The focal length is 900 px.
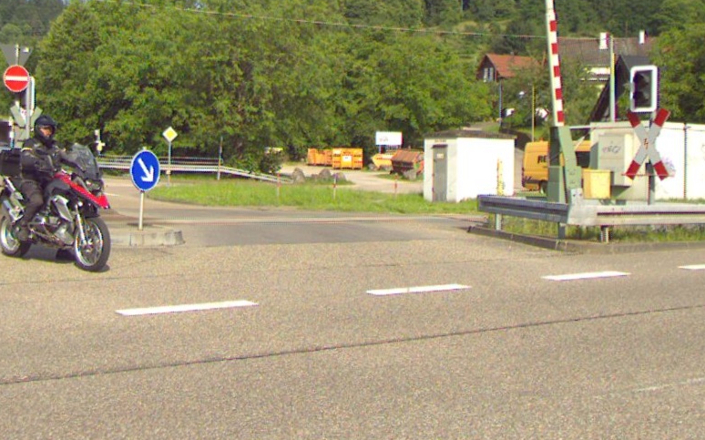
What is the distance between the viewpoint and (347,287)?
382 inches

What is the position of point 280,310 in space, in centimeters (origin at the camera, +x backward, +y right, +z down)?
(-821, -66, 78)

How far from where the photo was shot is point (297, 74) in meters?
49.3

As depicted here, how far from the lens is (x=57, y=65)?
227 ft

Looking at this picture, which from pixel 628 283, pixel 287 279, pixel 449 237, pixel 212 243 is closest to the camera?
pixel 287 279

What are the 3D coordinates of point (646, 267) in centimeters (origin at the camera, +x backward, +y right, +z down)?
(-1278, 369, 56)

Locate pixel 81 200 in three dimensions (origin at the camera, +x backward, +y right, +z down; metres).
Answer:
(-10.51, -3.27, -0.21)

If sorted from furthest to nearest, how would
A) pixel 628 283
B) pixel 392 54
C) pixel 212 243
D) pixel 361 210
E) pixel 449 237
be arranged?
pixel 392 54, pixel 361 210, pixel 449 237, pixel 212 243, pixel 628 283

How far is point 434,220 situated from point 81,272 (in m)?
10.6

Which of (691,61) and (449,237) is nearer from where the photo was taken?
(449,237)

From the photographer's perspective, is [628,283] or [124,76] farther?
[124,76]

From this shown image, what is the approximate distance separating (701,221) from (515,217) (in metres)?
3.23

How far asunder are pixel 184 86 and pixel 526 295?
138ft

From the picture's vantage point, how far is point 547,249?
1447 centimetres

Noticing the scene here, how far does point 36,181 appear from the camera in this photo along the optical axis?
10689mm

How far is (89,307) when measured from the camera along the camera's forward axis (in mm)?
7682

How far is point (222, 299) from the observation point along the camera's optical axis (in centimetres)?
849

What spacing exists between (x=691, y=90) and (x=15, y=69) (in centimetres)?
4897

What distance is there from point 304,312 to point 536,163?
39.9 meters

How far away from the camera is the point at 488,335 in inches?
304

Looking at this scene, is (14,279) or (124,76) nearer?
(14,279)

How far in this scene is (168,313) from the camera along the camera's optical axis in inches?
312

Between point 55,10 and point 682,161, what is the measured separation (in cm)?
5029
